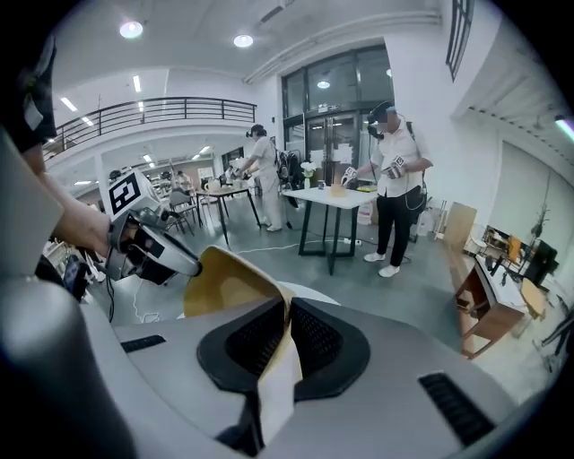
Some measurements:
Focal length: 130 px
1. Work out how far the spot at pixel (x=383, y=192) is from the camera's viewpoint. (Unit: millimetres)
Approx. 1075 millimetres.
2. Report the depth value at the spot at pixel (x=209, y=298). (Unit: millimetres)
Approx. 195 millimetres.
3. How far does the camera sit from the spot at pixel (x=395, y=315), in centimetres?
Approx. 82.3 centimetres.
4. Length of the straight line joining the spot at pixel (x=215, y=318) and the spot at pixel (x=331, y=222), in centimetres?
Approx. 256.1 centimetres.
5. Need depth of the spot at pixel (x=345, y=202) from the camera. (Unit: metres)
Approx. 0.952 metres.
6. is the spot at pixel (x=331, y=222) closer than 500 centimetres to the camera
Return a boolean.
True
